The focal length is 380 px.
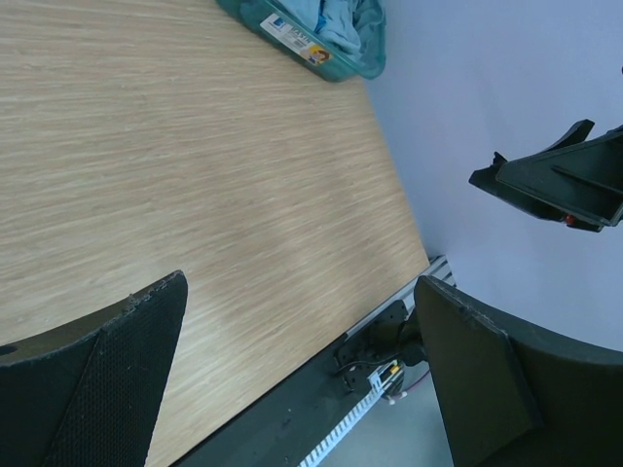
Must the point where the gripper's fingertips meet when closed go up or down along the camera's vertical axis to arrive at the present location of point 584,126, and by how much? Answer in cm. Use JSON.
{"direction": "up", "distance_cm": 12.1}

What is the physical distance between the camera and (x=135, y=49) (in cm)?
48.6

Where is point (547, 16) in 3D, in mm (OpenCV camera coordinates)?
(379, -354, 608)

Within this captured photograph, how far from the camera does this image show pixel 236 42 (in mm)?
600

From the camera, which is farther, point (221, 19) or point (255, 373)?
point (221, 19)

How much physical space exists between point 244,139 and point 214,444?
1.344ft

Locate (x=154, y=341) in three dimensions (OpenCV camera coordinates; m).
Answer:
(-0.049, 0.033, 0.117)

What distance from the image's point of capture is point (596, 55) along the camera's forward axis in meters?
0.586

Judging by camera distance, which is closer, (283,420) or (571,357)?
(571,357)

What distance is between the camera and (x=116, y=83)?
1.512 feet

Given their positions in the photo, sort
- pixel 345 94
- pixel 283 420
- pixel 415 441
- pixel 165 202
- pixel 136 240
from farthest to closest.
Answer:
1. pixel 345 94
2. pixel 415 441
3. pixel 283 420
4. pixel 165 202
5. pixel 136 240

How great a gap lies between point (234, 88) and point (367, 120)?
0.316m

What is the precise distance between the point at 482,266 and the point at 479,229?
8.5cm

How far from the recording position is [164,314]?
125 millimetres

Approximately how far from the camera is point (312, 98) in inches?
27.30

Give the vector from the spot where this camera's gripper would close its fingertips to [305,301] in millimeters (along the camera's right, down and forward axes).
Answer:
(-8, 81, 433)

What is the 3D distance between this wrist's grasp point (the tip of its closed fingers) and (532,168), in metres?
0.222

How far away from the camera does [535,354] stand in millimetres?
74

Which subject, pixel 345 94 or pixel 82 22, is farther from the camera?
pixel 345 94

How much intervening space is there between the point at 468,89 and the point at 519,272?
1.255 ft

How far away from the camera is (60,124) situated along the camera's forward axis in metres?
0.411

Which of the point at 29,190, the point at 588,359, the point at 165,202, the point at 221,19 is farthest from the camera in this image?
the point at 221,19

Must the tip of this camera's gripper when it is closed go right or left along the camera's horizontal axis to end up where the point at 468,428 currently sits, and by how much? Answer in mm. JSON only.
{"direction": "right", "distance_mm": 47}

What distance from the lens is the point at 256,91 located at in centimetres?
60.7

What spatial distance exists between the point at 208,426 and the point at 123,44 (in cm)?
48.2

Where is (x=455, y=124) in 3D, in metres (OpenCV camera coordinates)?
(0.285, -0.223, 0.760)

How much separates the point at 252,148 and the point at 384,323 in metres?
0.355
